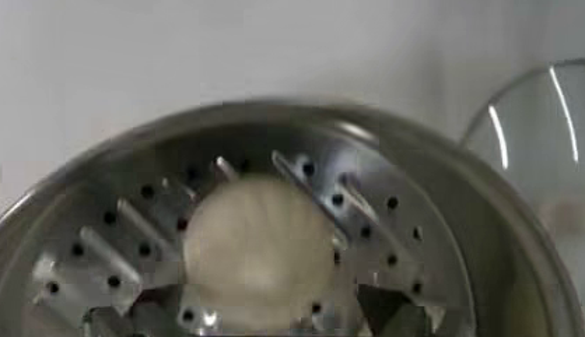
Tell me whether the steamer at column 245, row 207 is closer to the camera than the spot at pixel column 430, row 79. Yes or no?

Yes

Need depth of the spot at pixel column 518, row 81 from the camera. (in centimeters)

About 46.1 cm

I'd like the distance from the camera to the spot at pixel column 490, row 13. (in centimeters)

About 44.9 cm

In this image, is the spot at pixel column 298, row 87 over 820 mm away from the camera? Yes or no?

No

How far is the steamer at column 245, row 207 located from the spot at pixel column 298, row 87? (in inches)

About 7.9 in

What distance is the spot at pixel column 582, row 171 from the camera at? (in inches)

About 19.3 in

